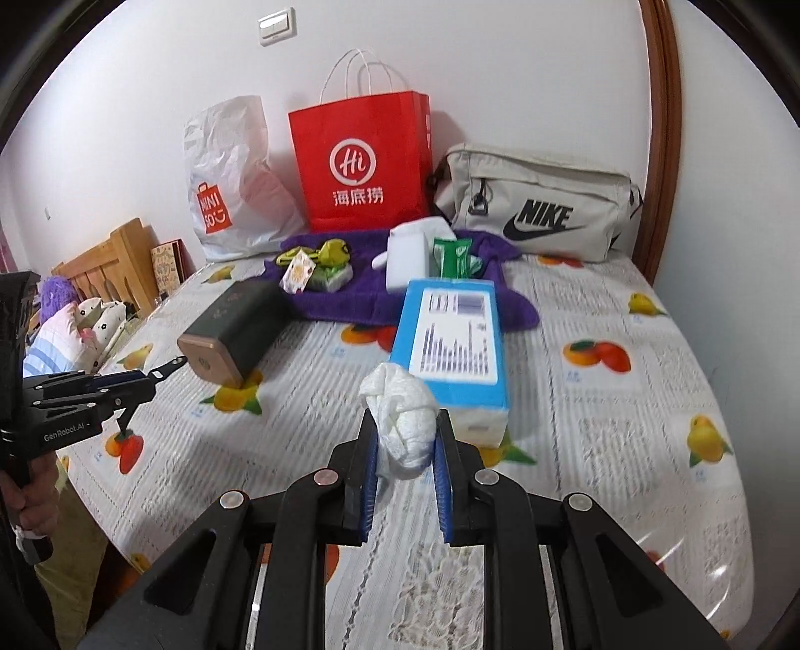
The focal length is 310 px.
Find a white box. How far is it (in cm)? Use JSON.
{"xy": [407, 255], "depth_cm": 37.6}
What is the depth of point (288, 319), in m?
0.368
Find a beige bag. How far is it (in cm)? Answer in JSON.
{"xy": [540, 206], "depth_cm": 42.5}
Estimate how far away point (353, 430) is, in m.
0.251
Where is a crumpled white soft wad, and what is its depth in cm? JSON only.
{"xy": [400, 399], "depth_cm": 10.9}
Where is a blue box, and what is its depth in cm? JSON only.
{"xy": [449, 340], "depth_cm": 24.2}
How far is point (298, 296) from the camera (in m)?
0.356
